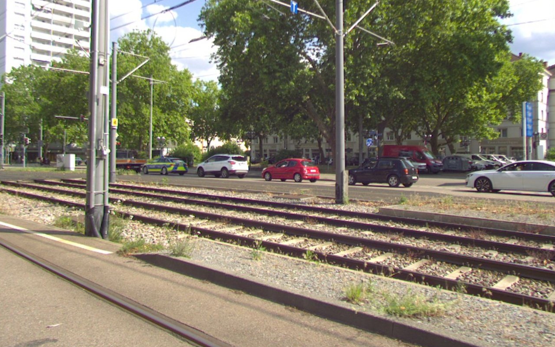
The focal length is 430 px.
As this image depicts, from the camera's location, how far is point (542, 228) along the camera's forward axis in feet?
31.2

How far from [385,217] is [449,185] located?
51.0 feet

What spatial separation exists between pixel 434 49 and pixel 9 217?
3535cm

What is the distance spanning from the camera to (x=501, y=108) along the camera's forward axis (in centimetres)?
6101

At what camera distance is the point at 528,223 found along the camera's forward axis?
9688 mm

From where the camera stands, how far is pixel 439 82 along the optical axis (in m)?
39.0

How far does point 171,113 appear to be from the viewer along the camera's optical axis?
7668cm

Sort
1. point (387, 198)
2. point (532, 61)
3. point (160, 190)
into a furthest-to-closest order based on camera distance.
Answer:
1. point (532, 61)
2. point (160, 190)
3. point (387, 198)

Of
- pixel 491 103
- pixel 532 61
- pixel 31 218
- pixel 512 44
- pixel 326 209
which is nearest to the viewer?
pixel 31 218

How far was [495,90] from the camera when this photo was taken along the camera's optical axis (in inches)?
2033

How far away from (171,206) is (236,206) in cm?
214

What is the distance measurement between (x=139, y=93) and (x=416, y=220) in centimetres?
6551

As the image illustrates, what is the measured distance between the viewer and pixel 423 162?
1491 inches

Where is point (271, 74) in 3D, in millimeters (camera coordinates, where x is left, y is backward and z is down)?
(431, -31299, -7015)

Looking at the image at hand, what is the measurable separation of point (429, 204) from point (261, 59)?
856 inches

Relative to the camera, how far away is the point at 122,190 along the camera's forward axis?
20389mm

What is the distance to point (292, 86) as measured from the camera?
99.0 feet

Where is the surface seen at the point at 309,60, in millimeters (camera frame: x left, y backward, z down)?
(-2959, -39495, -10079)

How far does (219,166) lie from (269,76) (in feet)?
24.3

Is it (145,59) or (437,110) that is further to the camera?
(145,59)

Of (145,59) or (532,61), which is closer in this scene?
(532,61)

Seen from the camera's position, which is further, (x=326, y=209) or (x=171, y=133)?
(x=171, y=133)

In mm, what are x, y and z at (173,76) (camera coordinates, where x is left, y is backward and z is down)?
(18435, -76234, -16667)
